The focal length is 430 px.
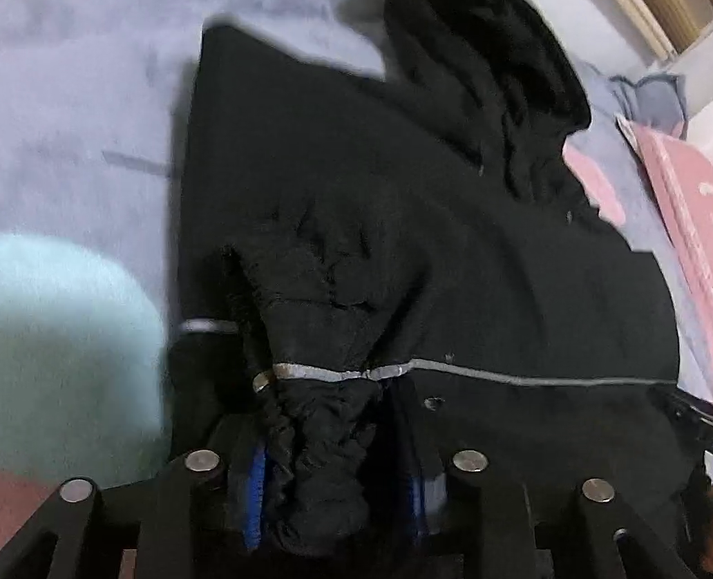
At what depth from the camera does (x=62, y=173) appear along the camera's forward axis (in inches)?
5.03

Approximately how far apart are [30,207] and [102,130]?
4.9 cm

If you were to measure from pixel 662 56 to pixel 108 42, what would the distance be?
1261 mm

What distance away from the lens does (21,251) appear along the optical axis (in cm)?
10.9

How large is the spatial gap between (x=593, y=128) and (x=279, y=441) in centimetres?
81.8

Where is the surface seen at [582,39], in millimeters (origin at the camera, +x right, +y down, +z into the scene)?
(559, -595, 806)

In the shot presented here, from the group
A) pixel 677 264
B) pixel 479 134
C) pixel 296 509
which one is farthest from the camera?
pixel 677 264

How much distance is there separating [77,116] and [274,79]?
3.90 inches

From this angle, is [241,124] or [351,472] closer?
[351,472]

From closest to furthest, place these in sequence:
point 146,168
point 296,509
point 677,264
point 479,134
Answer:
point 296,509, point 146,168, point 479,134, point 677,264

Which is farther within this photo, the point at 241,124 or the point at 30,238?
the point at 241,124

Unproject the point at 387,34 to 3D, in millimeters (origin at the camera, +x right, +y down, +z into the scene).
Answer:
(31, -240, 352)

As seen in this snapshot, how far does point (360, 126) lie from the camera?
21.0 cm

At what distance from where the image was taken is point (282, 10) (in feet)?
0.89

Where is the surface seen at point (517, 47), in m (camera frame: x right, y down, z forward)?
(0.174, -0.253, 0.378)

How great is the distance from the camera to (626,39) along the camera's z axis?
0.79 metres

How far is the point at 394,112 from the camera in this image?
23.6 centimetres

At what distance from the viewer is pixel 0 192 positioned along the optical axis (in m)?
0.11

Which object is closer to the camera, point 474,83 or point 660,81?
point 474,83

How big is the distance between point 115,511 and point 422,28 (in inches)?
14.74

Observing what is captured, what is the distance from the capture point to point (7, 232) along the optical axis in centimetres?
10.8

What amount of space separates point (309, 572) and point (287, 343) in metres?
0.07

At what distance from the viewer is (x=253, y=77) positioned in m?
0.19
